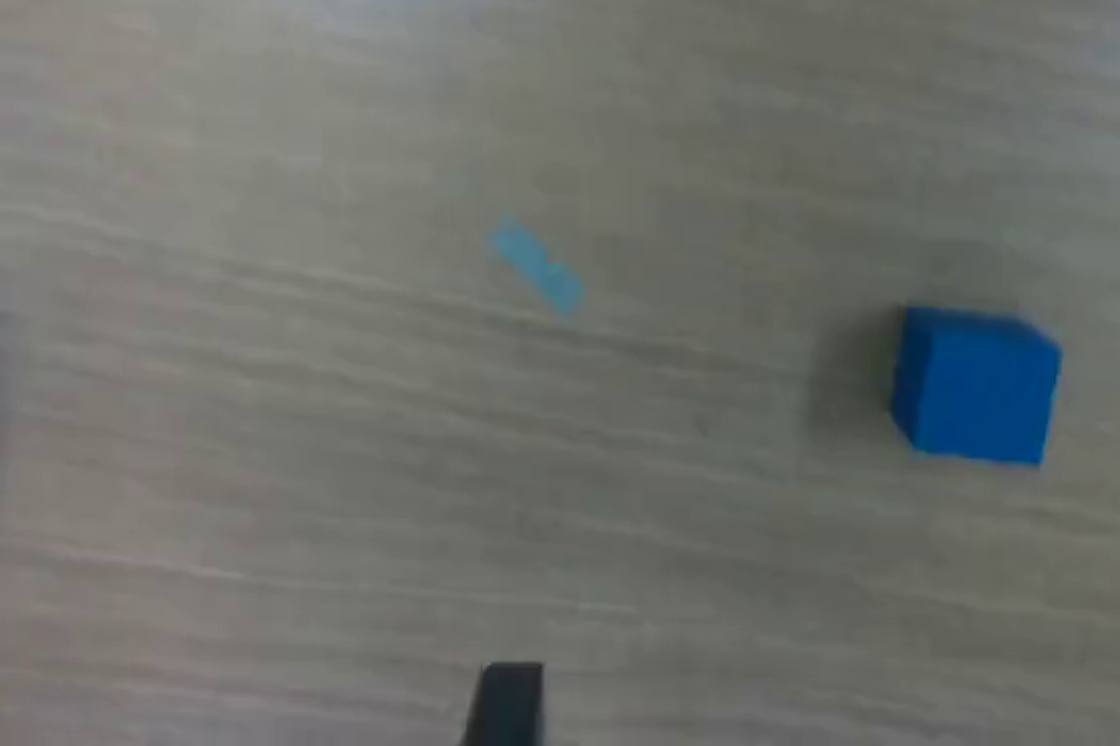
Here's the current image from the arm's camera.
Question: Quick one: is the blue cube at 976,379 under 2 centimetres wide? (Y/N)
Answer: N

